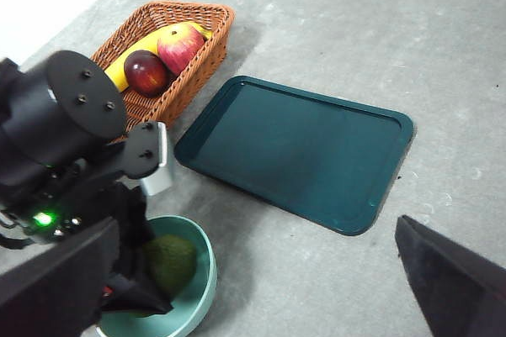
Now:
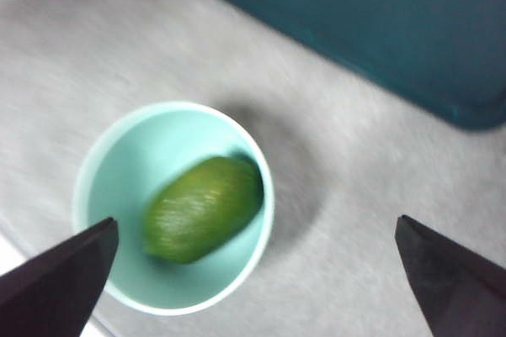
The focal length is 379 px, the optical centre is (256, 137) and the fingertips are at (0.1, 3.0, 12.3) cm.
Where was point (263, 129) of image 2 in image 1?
[222, 247]
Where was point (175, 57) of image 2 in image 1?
[166, 207]
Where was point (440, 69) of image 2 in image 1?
[327, 199]
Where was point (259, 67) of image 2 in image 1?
[220, 209]
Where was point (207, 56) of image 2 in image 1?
[186, 205]
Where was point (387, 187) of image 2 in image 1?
[302, 277]
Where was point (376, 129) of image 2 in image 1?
[293, 240]
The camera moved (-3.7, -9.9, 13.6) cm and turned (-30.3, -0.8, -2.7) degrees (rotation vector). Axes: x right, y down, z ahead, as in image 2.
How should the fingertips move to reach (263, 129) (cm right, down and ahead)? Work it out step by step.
In image 1: (222, 247)
Lens distortion: small
With the camera's turn undone = (222, 247) rotated by (30.3, 0.8, 2.7) degrees = (227, 40)
Shift in y = 40 - 129 = -89 px
Pixels from centre = 40 - 137 = -97 px
Depth = (focal length * move down - pixels from centre * move ahead) / shift = (379 * (-9.9) - (-97) * 13.6) / (-89) = (-3752.1 - (-1319.2)) / (-89) = -2432.9 / (-89) = 27.3 cm
Right of the camera = (x - centre x) * depth / focal length = (263 - 256) * 27.3 / 379 = 0.5 cm
Down from the camera = (y - centre y) * depth / focal length = (129 - 137) * 27.3 / 379 = -0.6 cm
From the fingertips = (right, down, depth) - fingertips = (0.5, -0.6, 27.3) - (0.1, 3.0, 12.3) = (0.4, -3.6, 15.0) cm
Would the fingertips close on that exact spot? no
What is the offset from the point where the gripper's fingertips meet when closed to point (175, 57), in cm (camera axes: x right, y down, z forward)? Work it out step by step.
In image 1: (166, 207)
Lens distortion: small
With the camera's turn undone = (166, 207) rotated by (30.3, 0.8, 2.7) degrees = (169, -4)
Shift in y = -4 - 57 = -61 px
Pixels from centre = -4 - 137 = -141 px
Depth = (focal length * move down - pixels from centre * move ahead) / shift = (379 * (-9.9) - (-141) * 13.6) / (-61) = (-3752.1 - (-1917.6)) / (-61) = -1834.5 / (-61) = 30.1 cm
Right of the camera = (x - centre x) * depth / focal length = (175 - 256) * 30.1 / 379 = -6.4 cm
Down from the camera = (y - centre y) * depth / focal length = (57 - 137) * 30.1 / 379 = -6.4 cm
From the fingertips = (right, down, depth) - fingertips = (-6.4, -6.4, 30.1) - (0.1, 3.0, 12.3) = (-6.5, -9.4, 17.8) cm
Would the fingertips close on that exact spot? no
